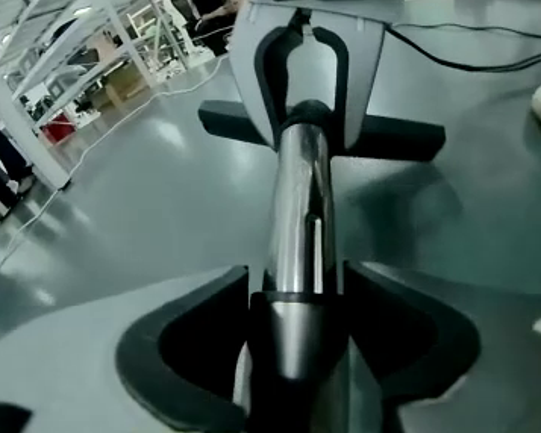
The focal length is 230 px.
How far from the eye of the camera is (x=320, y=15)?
0.106m

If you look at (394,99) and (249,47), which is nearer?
(249,47)

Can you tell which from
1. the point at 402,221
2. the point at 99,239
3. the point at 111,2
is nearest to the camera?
the point at 402,221

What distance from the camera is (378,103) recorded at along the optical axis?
0.321 meters

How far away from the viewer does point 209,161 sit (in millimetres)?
419

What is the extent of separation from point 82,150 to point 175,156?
0.925m

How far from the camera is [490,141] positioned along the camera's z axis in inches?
7.73

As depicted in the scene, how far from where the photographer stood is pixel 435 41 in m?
0.371

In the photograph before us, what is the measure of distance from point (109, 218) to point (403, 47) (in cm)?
78.1

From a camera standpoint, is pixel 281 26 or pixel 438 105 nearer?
pixel 281 26

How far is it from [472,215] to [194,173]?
41.5 cm

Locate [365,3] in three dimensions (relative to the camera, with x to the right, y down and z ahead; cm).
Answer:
(5.7, -12.6, 9.1)

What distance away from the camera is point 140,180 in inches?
18.97

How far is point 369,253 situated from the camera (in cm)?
20.2

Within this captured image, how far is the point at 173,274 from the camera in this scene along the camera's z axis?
0.287m

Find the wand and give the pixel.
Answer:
[300, 203]

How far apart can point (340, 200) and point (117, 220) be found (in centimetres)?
41.8

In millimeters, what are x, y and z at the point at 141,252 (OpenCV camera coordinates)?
(-194, 60, 335)
